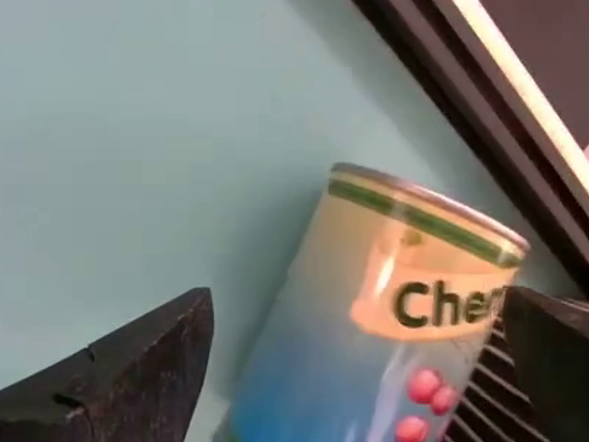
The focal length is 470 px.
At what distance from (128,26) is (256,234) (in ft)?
0.260

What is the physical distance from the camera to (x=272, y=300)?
7.05 inches

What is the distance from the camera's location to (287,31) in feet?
0.548

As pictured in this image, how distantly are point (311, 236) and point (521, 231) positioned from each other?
0.384 ft

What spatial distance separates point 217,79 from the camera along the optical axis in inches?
6.43

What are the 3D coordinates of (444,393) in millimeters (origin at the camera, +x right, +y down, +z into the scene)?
(41, 47, 125)

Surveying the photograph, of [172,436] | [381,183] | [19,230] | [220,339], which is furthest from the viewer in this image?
[220,339]

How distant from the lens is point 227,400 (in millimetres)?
179

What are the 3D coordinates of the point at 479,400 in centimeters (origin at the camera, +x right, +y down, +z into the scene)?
(7.1, 6.9, 17.3)

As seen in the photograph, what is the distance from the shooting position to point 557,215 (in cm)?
19.3

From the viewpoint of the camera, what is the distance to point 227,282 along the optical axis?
17.3cm

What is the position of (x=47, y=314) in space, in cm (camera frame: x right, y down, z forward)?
(-8.1, 3.1, 15.9)

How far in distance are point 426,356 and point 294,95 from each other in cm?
10.1

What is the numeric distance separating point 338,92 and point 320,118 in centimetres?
1.2

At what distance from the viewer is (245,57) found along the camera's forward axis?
0.165 m

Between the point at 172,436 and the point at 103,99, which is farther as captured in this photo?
the point at 103,99

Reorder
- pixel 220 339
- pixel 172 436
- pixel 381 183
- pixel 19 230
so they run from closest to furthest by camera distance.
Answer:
1. pixel 172 436
2. pixel 381 183
3. pixel 19 230
4. pixel 220 339

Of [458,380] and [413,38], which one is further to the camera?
[413,38]

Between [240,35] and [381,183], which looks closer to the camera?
[381,183]

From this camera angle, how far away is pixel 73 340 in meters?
0.162

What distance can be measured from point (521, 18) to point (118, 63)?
0.154 m

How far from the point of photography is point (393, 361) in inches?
4.73

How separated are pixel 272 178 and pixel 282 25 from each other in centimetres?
5.3
